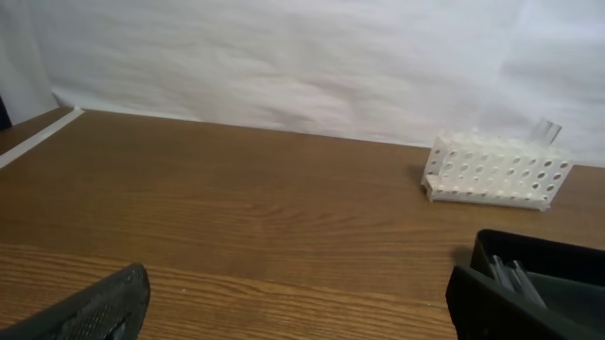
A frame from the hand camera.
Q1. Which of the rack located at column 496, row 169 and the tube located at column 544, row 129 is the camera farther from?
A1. tube

